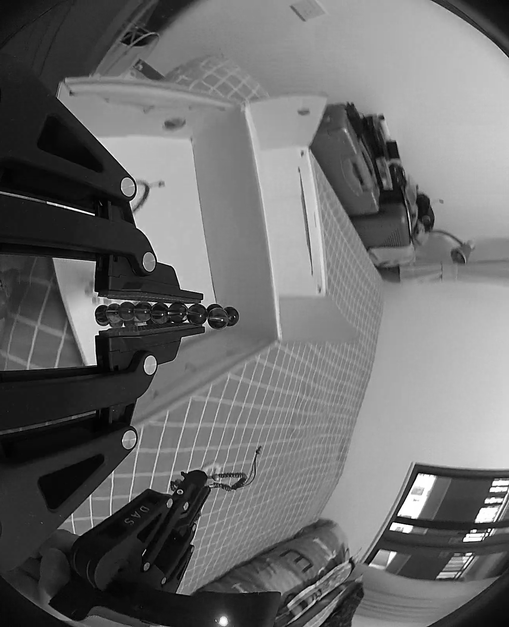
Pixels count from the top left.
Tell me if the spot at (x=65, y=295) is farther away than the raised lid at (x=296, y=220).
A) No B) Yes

A

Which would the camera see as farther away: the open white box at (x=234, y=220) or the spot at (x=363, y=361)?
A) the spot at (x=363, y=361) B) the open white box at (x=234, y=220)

A

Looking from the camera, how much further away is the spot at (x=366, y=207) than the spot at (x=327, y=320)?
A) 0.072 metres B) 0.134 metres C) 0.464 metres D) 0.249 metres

C

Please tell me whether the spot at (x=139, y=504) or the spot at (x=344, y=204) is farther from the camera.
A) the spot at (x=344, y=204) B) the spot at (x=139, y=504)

A

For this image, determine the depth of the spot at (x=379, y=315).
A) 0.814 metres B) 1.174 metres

B

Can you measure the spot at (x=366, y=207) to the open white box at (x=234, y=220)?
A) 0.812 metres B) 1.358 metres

A

